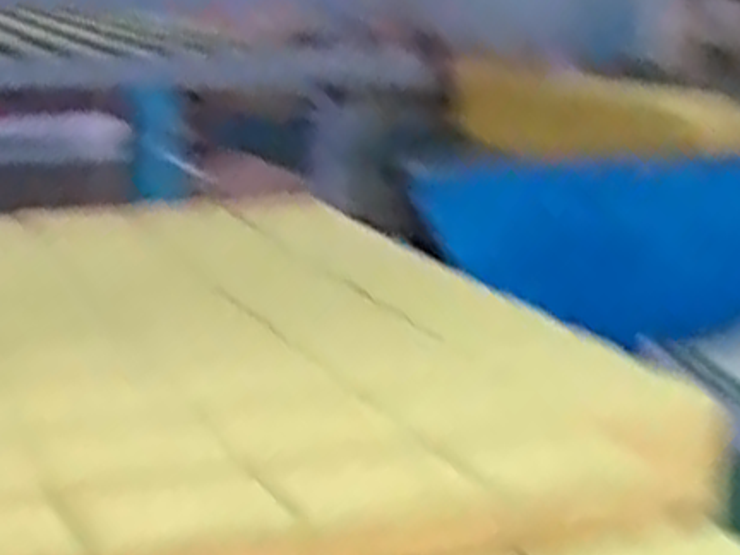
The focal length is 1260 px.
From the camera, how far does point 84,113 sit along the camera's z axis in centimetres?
284.9

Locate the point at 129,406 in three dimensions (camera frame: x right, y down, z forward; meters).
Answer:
(-0.204, 0.110, 1.055)

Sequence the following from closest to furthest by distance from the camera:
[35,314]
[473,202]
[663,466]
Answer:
[663,466], [35,314], [473,202]

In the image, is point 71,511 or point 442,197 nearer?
point 71,511

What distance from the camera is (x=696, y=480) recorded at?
4.022 feet

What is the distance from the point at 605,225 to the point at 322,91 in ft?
1.88

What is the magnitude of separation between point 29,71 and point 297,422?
1.24m

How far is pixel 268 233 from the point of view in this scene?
1.67 meters

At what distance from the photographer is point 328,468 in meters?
1.05

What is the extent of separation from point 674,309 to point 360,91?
70.9 centimetres

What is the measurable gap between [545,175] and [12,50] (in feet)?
3.08

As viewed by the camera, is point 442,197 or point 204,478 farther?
point 442,197

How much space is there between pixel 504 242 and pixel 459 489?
128.2 centimetres

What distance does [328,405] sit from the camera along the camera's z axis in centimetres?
109.7

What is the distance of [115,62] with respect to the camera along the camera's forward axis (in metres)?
2.22

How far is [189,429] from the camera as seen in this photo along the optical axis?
104.5 centimetres

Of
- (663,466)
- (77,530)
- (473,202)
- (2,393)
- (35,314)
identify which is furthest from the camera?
(473,202)

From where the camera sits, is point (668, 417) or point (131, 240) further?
point (131, 240)

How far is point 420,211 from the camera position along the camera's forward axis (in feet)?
7.34

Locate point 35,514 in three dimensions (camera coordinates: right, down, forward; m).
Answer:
(-0.233, 0.166, 0.860)

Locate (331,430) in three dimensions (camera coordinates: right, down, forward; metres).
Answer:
(-0.033, 0.131, 1.076)

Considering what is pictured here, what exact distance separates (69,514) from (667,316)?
1617mm

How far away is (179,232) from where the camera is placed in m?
1.73
